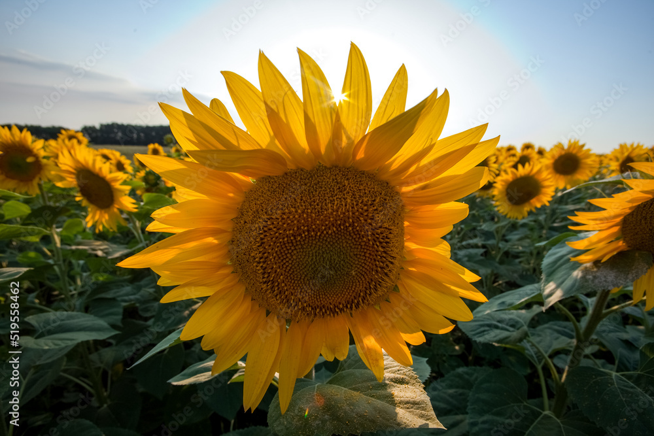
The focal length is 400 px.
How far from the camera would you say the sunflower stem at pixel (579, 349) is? I'd estimate 57.5 centimetres.
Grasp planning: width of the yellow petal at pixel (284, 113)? That'd be about 3.0 centimetres.
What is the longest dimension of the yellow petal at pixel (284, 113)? 10.3 centimetres end to end.
